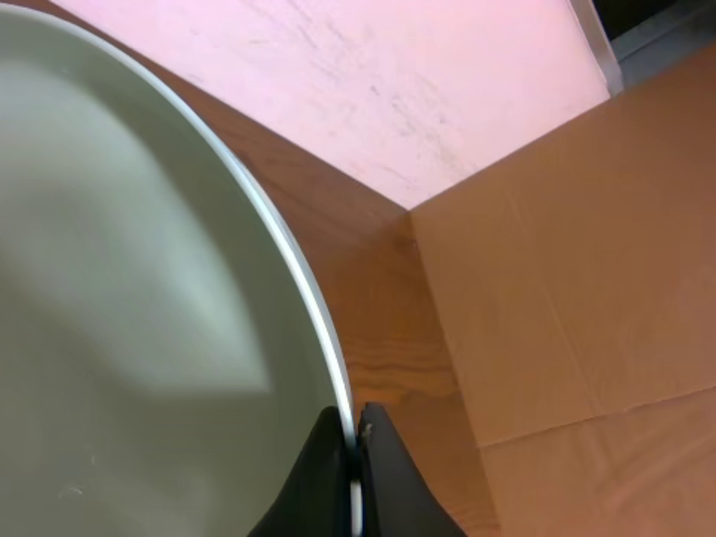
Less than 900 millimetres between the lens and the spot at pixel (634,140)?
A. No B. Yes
B

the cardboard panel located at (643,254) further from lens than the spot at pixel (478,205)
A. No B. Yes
A

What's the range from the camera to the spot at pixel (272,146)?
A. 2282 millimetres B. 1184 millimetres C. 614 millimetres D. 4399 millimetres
C

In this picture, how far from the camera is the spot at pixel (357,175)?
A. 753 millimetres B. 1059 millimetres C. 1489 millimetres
A

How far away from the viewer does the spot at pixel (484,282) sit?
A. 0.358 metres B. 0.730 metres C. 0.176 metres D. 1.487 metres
B

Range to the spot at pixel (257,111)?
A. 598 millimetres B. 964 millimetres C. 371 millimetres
A

